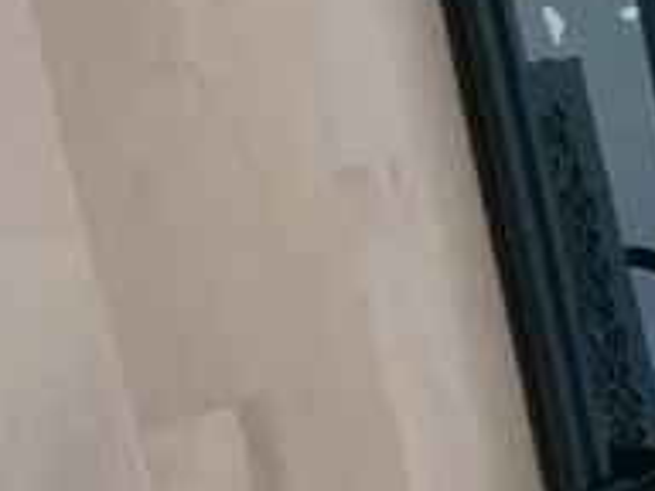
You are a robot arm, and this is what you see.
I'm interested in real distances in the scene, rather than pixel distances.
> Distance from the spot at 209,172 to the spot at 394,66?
about 88 mm
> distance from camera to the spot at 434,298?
about 412 mm
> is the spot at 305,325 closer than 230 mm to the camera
nope
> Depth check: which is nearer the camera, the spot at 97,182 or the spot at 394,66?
the spot at 97,182
